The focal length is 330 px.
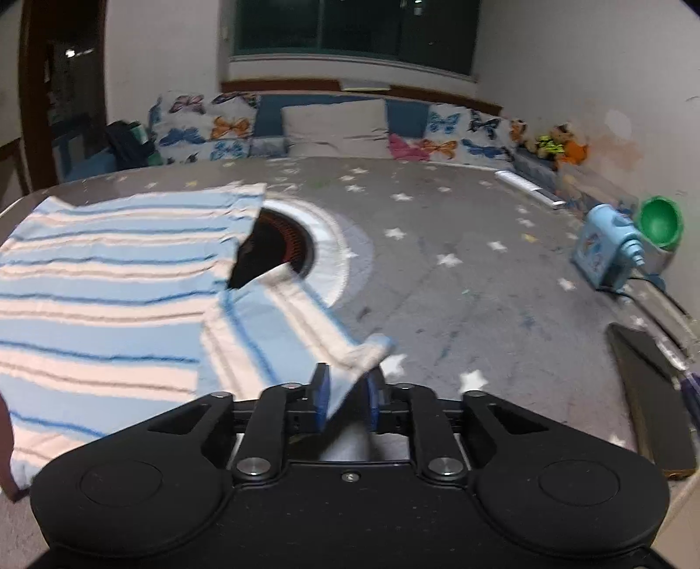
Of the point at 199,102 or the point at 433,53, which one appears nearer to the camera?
the point at 199,102

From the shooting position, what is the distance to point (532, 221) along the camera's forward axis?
17.78 inches

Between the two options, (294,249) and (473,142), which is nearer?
(294,249)

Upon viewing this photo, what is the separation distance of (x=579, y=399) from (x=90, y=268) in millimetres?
454

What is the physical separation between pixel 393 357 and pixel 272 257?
0.526ft

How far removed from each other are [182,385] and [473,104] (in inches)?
108.64

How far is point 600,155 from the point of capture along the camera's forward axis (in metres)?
1.339

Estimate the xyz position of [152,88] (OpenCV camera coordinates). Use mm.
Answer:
(-1262, -1288, 1482)

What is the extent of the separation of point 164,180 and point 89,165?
1116 mm

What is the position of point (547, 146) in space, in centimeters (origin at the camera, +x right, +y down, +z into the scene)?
(121.1, -89.4, 160.8)

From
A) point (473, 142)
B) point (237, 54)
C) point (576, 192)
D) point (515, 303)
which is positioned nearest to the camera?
point (515, 303)

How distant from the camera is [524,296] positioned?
11.26 inches

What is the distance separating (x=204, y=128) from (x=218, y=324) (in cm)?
171.4

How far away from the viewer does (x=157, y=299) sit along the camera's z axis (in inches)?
9.21

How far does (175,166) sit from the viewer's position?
1.759 ft

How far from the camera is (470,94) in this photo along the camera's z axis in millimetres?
2421

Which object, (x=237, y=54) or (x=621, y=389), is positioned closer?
(x=621, y=389)

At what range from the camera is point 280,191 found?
43.9cm

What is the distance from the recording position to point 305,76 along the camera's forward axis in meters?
2.101

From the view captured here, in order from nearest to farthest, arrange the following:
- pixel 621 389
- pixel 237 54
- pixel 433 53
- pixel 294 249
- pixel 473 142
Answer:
pixel 621 389, pixel 294 249, pixel 473 142, pixel 237 54, pixel 433 53

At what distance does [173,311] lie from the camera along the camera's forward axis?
0.222 metres

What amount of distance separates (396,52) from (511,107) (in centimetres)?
107.3

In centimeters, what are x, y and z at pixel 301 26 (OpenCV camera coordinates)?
(-40.3, -212.8, 196.3)
